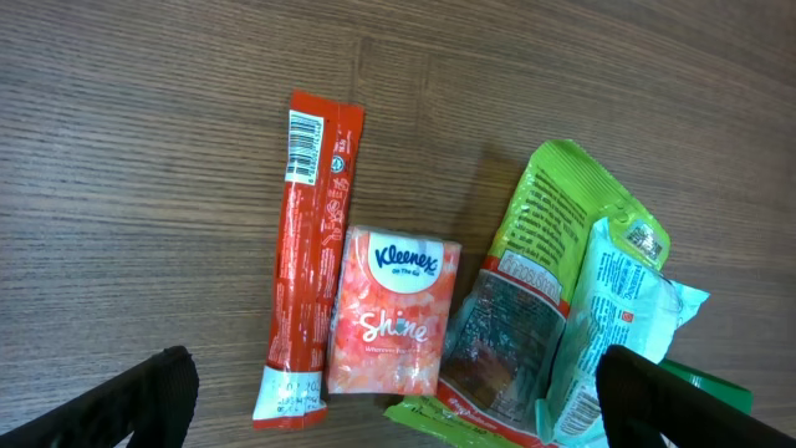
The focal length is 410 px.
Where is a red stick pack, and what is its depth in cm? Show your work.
Location: (325, 131)
Opposite edges: (275, 259), (338, 267)
Span in the image = √((338 − 275)² + (267 − 259)²) = 64 px
True span ≈ 2.8 cm
Depth = focal length × true span ÷ span in the image = 410 × 2.8 ÷ 64 = 17.9 cm
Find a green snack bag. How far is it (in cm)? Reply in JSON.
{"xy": [506, 324], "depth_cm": 20.6}
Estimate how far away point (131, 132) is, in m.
0.164
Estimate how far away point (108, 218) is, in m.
0.163
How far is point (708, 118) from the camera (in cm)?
29.3
